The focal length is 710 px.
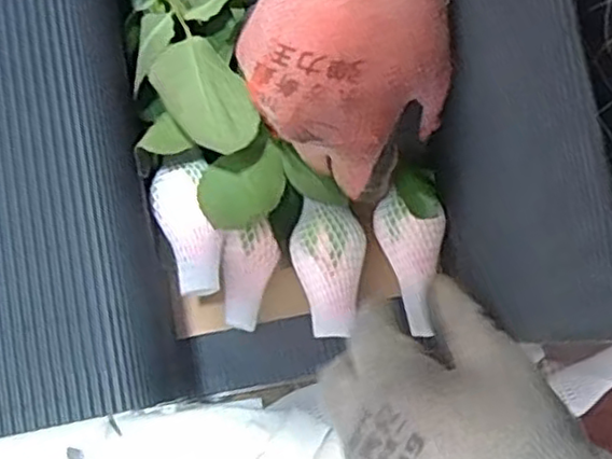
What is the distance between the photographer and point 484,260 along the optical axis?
0.299 m

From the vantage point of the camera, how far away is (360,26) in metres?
0.264

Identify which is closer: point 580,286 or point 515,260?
point 580,286

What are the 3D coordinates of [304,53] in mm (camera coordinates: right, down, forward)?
(-1, -68, 276)

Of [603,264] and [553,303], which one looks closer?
[603,264]

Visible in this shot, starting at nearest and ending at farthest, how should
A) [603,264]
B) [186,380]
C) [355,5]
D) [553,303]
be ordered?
[603,264]
[553,303]
[355,5]
[186,380]

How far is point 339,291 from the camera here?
12.93 inches

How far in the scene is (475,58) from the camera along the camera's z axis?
27.3cm

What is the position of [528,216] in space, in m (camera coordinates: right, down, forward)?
(0.078, -0.005, 0.250)

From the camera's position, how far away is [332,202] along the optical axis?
0.335 metres

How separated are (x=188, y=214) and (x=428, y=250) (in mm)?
114

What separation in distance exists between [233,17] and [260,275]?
0.124 metres

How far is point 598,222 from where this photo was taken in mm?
201

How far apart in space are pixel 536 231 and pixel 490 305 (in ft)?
0.203

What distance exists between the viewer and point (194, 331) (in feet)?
1.189

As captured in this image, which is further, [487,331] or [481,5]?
[487,331]

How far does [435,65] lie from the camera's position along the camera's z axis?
28.5 centimetres

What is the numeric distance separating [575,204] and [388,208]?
132 mm

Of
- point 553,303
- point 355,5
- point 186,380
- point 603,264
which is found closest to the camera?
point 603,264

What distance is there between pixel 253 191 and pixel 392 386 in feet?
0.378

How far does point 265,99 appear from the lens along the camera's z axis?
29.2 centimetres

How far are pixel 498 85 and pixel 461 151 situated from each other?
52mm

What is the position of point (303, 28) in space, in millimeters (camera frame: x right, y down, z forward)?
(-1, -77, 275)
